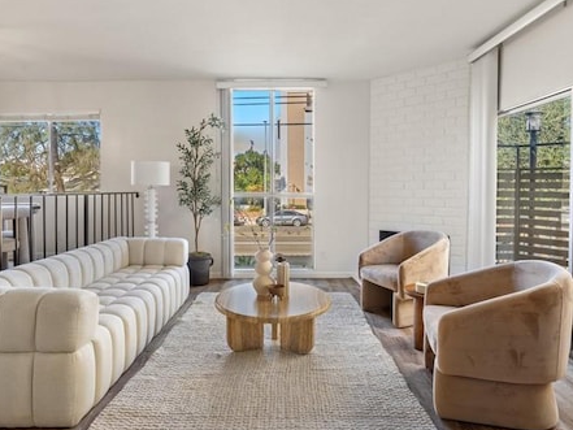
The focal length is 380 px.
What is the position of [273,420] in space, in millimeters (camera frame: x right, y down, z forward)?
(-67, 1038, 1971)

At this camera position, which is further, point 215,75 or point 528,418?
point 215,75

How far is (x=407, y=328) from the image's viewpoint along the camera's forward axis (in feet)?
10.9

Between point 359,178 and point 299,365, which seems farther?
point 359,178

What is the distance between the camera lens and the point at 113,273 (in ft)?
11.4

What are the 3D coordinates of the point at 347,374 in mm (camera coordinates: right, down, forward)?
(385, 1005, 2441)

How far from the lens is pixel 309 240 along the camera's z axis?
511cm

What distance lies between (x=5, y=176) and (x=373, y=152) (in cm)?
491

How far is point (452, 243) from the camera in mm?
4208

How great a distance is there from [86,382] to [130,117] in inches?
149

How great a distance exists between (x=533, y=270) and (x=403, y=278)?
43.4 inches

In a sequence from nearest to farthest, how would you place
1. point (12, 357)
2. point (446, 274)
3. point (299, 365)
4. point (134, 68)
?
point (12, 357) < point (299, 365) < point (446, 274) < point (134, 68)

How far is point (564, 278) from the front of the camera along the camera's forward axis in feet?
6.15

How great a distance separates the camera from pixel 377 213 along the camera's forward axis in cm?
485

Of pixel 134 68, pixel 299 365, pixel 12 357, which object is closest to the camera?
pixel 12 357

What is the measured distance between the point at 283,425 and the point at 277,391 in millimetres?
297

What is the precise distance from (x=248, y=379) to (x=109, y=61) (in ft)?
11.9

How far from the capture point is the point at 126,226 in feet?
16.0

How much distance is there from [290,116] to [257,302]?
303cm

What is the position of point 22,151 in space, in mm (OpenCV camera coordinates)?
(-3547, -864, 5030)

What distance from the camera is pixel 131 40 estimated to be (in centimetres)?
350

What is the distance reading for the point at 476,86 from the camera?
3.81 m

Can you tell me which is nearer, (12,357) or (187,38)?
(12,357)
